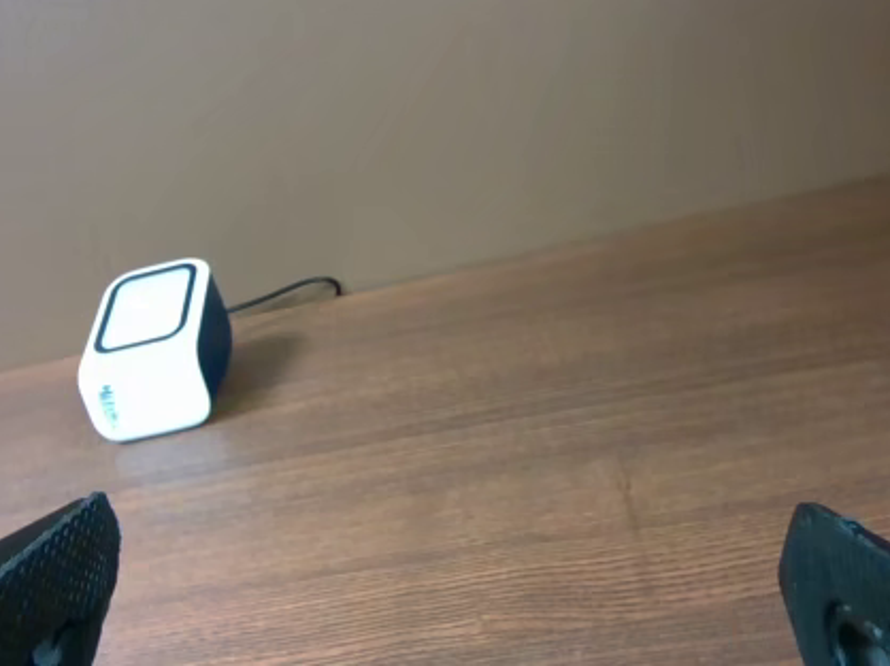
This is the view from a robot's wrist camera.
Input: For alignment with the white barcode scanner, what lateral step should the arm take? Answer in a sentence.
Output: The horizontal offset in the image from the tool tip to the white barcode scanner is 20.6 centimetres left.
Input: How far is the white barcode scanner in front of your fingers, counting only the direction they point? Answer in a sentence.
Output: Measured along the approach axis, the fingertips are short of the white barcode scanner by 35.0 centimetres.
